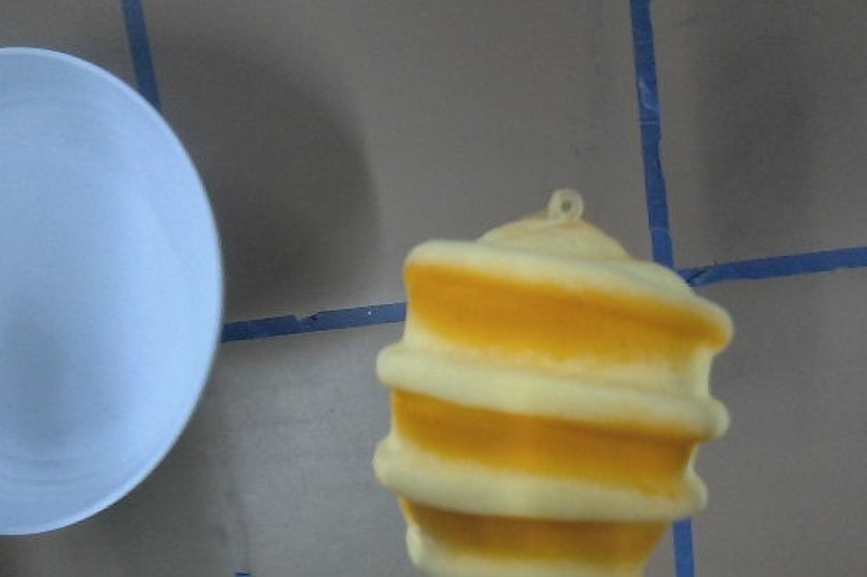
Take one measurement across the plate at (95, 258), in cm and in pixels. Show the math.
Physical span: about 20.2 cm
Opposite edges: (95, 66), (95, 512)
Span in the image = 512 - 66 = 446 px
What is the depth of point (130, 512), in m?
0.41
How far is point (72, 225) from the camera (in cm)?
36.5
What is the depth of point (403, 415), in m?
0.12
